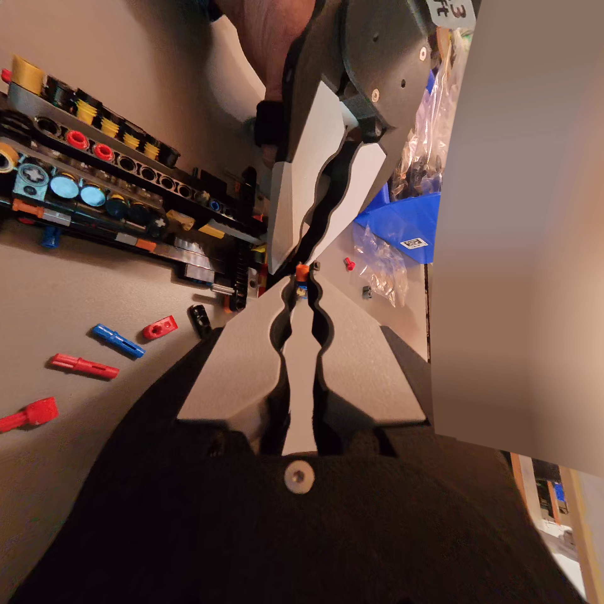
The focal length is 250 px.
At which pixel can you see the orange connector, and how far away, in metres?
(302, 271), 0.140 metres

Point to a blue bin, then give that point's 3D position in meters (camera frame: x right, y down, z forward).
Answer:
(402, 225), at (0.132, -0.101, 0.335)

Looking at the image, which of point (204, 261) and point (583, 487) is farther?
point (583, 487)

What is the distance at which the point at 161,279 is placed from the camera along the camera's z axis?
14.3 cm

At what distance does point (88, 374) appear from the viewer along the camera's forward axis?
0.373 ft

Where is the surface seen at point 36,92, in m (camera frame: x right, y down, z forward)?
(-0.096, -0.075, 0.091)

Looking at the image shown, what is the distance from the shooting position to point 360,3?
11.7 centimetres

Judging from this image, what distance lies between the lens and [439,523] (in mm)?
44

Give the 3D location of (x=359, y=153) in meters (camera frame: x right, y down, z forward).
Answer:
(0.035, -0.090, 0.154)

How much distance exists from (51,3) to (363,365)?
0.736 feet

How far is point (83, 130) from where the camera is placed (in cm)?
10.2

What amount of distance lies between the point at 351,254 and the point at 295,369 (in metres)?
0.164

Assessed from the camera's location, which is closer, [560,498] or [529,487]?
[529,487]

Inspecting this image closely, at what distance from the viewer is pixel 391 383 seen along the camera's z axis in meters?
0.073

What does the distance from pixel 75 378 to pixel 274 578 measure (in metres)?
0.119

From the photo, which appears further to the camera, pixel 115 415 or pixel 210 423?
pixel 115 415

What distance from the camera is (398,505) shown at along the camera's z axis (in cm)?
4.6

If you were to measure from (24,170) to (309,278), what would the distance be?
112 mm

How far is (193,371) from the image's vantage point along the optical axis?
0.249 feet
